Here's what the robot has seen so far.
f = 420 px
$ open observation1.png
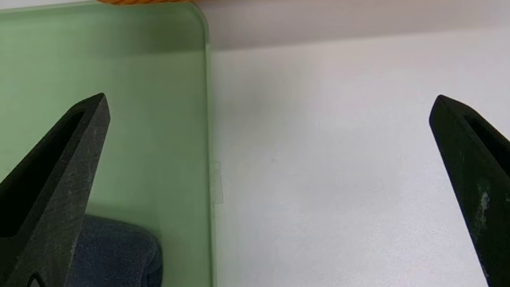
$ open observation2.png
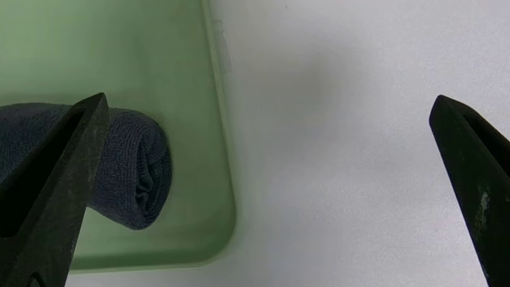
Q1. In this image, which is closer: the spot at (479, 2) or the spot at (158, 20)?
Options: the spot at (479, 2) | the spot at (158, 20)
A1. the spot at (479, 2)

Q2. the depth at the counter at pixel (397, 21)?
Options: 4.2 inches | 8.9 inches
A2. 8.9 inches

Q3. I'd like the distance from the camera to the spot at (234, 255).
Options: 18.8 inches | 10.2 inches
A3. 10.2 inches

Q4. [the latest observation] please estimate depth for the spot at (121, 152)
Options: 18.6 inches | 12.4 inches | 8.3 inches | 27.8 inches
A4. 8.3 inches

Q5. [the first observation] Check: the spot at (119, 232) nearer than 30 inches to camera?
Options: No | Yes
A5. Yes

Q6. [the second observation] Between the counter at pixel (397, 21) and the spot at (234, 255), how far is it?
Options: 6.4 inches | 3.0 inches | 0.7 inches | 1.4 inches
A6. 6.4 inches

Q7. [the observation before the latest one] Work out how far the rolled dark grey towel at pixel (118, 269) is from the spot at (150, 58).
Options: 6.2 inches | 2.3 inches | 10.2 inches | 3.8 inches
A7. 6.2 inches

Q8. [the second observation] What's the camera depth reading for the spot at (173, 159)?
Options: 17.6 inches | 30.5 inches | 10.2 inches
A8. 10.2 inches

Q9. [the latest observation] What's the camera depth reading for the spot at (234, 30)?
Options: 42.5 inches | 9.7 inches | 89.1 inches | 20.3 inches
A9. 9.7 inches

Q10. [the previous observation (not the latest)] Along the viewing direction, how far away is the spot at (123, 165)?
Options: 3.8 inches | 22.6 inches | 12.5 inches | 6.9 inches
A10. 12.5 inches

